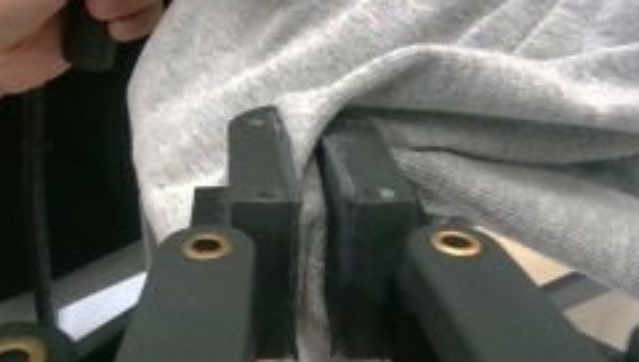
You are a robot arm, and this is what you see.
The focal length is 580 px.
| the point at (304, 153) distance from lens | 0.10 m |
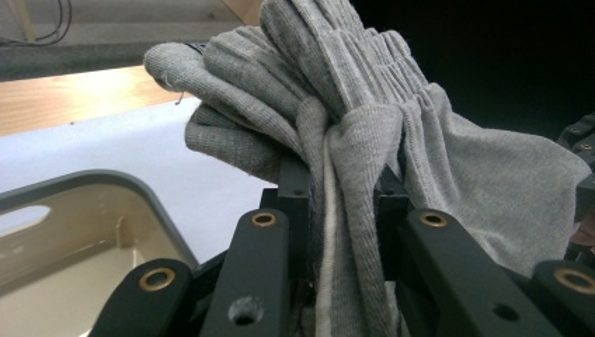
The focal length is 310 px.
| the point at (185, 214) distance from lens | 0.31 m |
